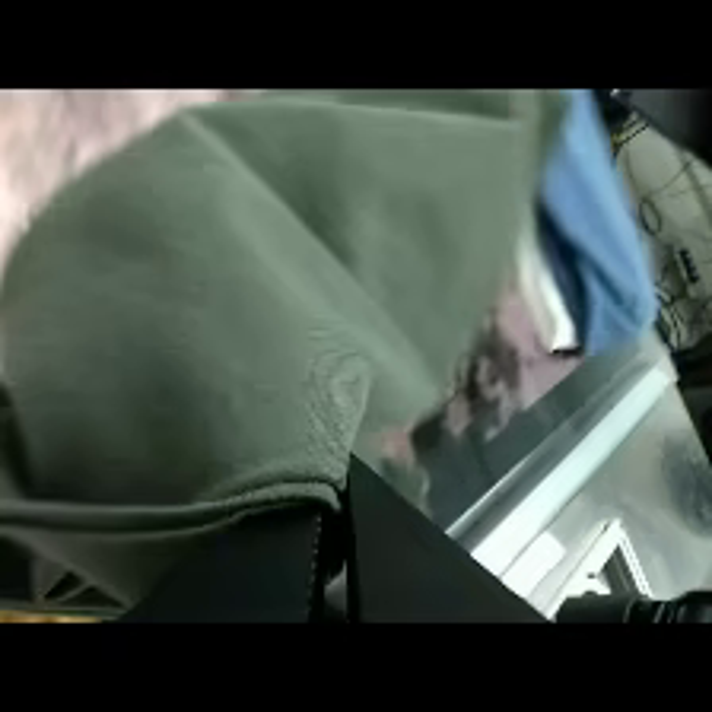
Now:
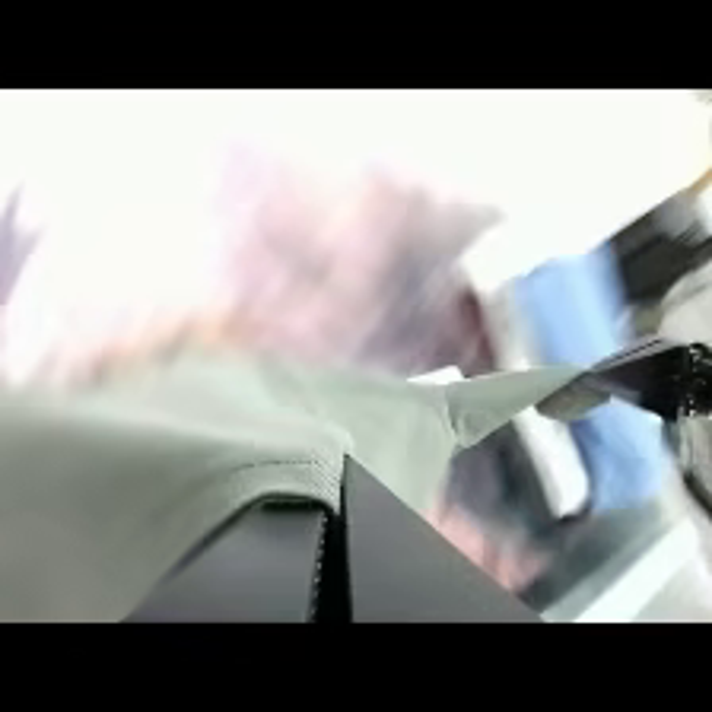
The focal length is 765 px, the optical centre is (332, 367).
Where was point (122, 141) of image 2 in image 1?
out of view
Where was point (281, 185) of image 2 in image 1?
out of view
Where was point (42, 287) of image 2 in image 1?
out of view
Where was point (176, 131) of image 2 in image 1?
out of view
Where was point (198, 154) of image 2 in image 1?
out of view
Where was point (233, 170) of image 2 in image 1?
out of view
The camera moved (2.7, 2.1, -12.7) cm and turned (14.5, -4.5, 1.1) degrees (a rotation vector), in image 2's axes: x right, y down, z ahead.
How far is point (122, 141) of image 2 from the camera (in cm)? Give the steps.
Same point in image 1: out of view, so can't triangulate
Depth by eye ~ 76.5 cm
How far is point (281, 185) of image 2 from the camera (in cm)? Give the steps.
Same point in image 1: out of view, so can't triangulate
Depth by eye ~ 88.8 cm
